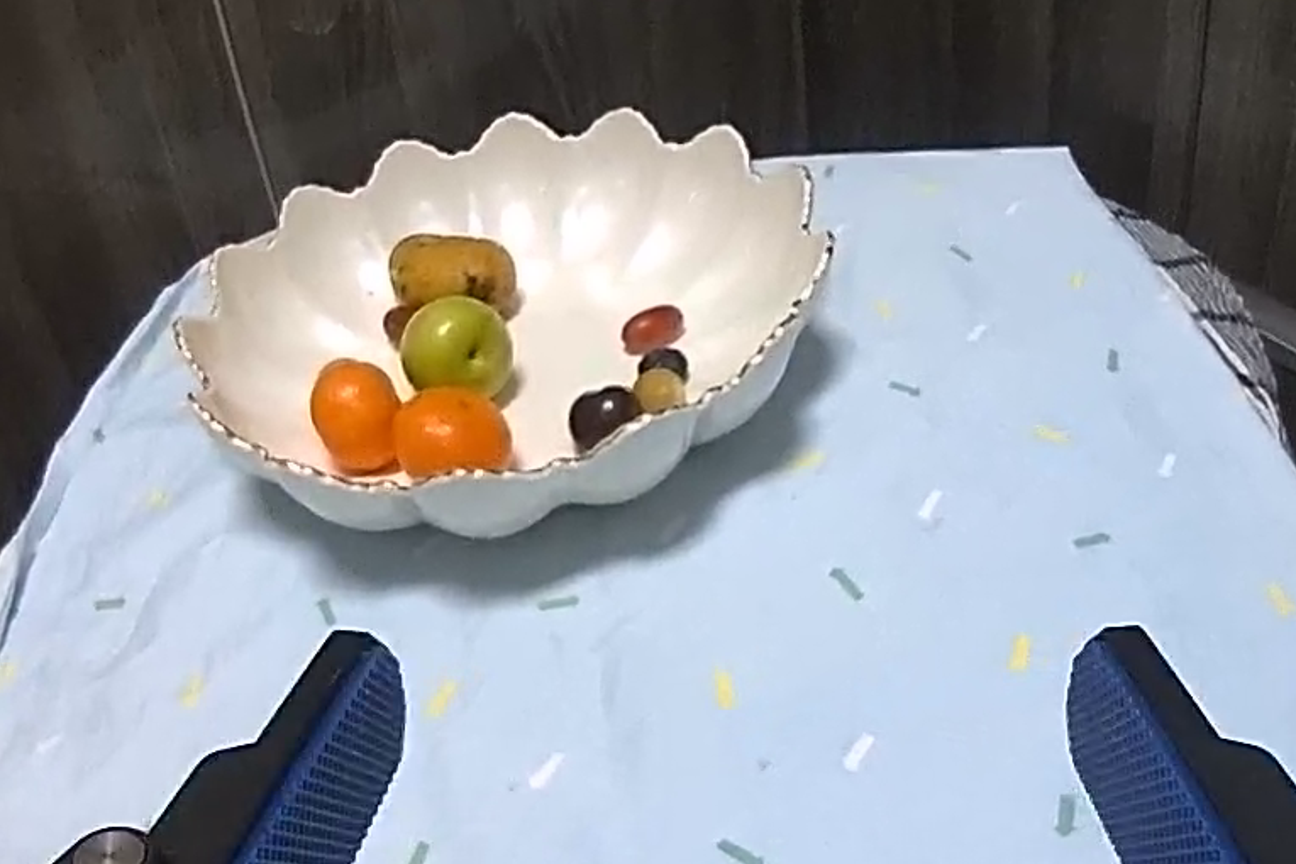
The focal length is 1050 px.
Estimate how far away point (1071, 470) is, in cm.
38.8
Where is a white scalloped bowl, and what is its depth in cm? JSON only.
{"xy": [619, 221], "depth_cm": 52.7}
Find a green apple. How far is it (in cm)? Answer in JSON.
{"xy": [459, 343], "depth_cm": 41.9}
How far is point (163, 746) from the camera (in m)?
0.307
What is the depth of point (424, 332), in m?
0.418
